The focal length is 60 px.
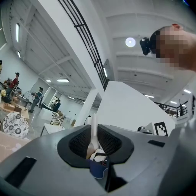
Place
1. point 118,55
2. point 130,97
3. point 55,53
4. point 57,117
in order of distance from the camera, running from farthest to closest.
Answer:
point 118,55 > point 57,117 > point 130,97 > point 55,53

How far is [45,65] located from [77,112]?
4492mm

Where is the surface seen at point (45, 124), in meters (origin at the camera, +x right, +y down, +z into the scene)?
(-1.463, 0.753, 1.173)

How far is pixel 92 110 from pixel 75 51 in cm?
493.6

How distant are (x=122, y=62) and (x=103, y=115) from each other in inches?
176.95

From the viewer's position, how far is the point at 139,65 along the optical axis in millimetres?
3837

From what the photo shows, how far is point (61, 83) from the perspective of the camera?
398.2 cm

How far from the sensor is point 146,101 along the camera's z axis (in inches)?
96.65

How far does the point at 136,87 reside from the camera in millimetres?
6137

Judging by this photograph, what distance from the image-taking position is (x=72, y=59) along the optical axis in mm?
1597

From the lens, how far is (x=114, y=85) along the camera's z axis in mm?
3398

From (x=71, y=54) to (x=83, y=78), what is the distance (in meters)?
1.31

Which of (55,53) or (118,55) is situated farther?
(118,55)

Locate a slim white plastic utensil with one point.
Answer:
(94, 130)

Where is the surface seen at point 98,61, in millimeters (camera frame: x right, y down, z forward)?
(48, -1648, 2354)

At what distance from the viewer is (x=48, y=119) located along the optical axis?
306.8cm

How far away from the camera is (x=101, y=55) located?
2.70 metres

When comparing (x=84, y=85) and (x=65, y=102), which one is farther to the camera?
(x=65, y=102)
